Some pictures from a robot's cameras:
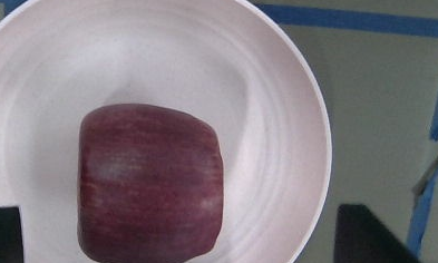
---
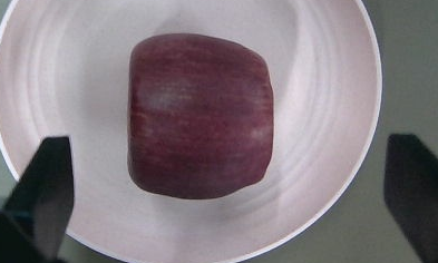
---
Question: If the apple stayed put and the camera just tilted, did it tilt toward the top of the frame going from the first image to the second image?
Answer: no

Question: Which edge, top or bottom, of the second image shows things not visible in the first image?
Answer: bottom

